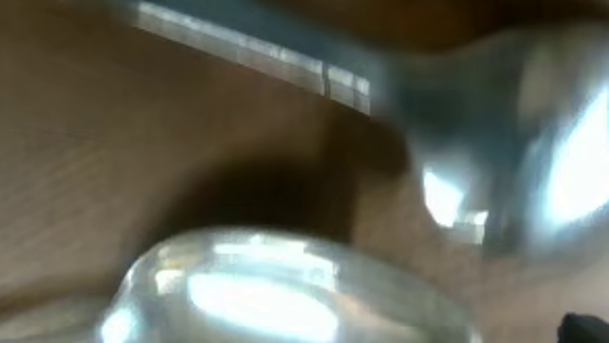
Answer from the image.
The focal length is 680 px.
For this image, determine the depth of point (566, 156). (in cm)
11.3 cm
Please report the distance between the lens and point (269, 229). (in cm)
12.6 cm
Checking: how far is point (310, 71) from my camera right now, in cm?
11.0 cm
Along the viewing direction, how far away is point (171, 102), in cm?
11.1 cm
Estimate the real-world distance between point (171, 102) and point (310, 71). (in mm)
24 mm
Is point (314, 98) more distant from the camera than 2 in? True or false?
true
